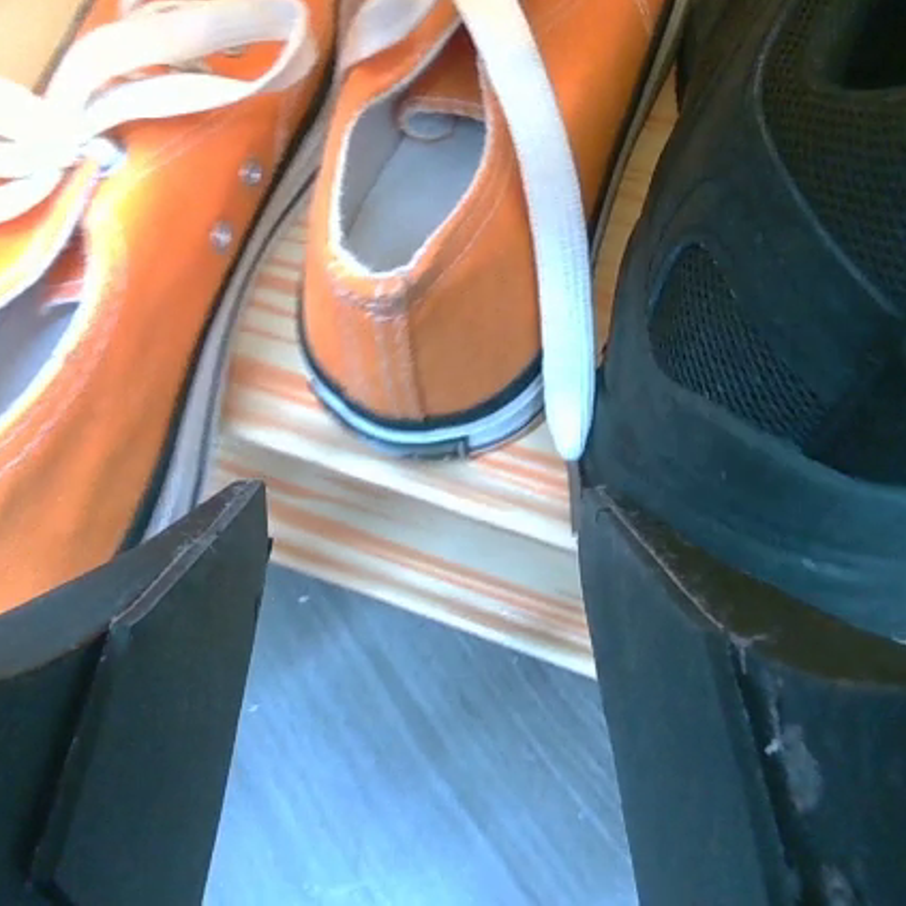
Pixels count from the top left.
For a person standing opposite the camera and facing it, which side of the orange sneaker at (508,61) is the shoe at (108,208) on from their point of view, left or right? Right.
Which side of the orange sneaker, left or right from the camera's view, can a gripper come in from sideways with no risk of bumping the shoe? Right.
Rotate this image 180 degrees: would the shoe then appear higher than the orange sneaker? Yes.
